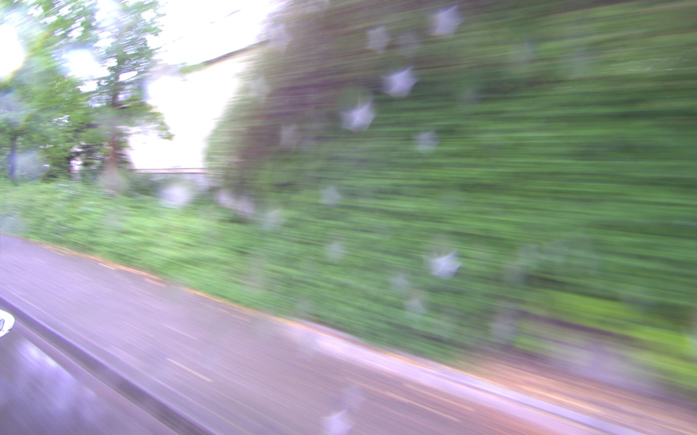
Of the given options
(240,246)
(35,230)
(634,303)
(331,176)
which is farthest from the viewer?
(35,230)

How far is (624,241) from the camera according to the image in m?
2.82

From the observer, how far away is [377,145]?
3.70 meters

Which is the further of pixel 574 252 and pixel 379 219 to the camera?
pixel 379 219

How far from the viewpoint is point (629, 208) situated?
9.21 ft

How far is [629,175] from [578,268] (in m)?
0.80

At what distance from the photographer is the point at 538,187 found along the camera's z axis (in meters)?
3.19

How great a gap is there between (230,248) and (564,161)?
533 centimetres

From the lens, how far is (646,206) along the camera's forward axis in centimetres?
283

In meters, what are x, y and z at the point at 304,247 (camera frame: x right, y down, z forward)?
(-0.58, 0.25, 4.55)

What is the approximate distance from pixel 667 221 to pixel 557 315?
1.12 meters

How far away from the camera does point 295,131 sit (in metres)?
4.87

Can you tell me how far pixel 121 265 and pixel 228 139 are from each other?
338 centimetres

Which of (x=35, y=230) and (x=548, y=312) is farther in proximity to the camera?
(x=35, y=230)

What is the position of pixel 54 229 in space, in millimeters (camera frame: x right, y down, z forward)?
(-6912, 51, 8375)

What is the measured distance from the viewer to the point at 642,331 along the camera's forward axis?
3.14m

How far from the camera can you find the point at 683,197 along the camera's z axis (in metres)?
2.63

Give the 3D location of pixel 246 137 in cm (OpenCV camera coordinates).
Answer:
(-143, -120, 496)

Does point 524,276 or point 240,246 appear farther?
point 240,246

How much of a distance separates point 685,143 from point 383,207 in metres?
2.41

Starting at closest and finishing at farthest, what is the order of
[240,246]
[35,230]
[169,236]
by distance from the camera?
[240,246], [169,236], [35,230]

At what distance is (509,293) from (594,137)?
4.56 feet

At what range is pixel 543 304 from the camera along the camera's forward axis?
3.25m
